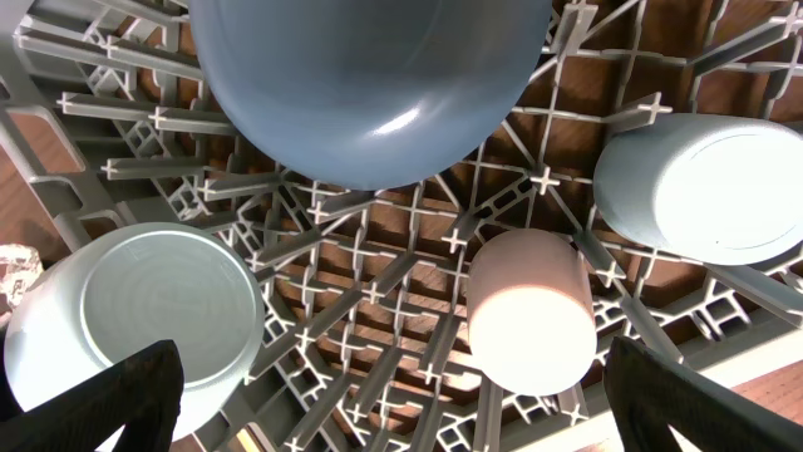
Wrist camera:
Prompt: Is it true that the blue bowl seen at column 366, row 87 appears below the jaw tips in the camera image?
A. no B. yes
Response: A

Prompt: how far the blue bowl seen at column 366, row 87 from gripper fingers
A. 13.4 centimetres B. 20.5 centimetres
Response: A

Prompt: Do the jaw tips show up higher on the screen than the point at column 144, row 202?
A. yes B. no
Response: B

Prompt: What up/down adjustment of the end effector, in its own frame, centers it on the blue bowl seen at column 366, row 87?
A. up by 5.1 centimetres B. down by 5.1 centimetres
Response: A

